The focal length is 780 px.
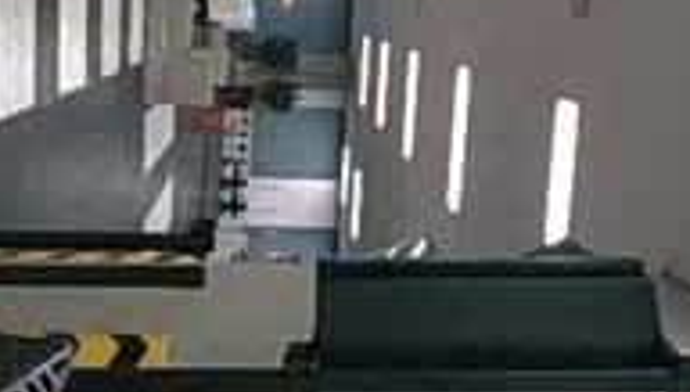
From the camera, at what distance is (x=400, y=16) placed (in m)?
9.23

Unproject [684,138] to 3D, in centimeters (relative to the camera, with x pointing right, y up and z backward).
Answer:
(135.5, 23.0, -307.3)

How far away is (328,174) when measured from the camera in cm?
1214.6

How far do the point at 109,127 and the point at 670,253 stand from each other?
349.9 centimetres

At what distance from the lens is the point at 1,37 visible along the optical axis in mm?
2997

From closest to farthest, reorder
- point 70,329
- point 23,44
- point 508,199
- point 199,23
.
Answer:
1. point 70,329
2. point 23,44
3. point 508,199
4. point 199,23

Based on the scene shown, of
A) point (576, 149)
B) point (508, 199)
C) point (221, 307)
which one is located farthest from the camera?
point (508, 199)

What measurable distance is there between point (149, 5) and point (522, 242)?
11.350 feet

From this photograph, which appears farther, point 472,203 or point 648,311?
point 472,203

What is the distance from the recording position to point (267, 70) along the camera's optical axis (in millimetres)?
11566

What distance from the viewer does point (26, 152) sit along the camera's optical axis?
3433mm

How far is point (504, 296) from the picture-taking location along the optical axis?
64.20 inches

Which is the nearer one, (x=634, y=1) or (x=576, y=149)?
(x=634, y=1)

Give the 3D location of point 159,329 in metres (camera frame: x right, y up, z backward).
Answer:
(-0.550, -0.391, -2.404)

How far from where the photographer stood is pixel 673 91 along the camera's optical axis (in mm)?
3153

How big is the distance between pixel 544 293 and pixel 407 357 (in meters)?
0.32

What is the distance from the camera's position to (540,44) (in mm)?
4708

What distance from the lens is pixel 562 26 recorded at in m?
4.35

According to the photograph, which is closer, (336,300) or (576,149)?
(336,300)

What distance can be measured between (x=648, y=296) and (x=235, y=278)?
156.1cm

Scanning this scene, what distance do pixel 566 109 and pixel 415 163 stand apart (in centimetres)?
394.6

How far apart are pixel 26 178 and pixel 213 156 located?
8.32 metres

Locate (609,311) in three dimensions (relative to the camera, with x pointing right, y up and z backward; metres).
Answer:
(0.548, -0.235, -1.642)
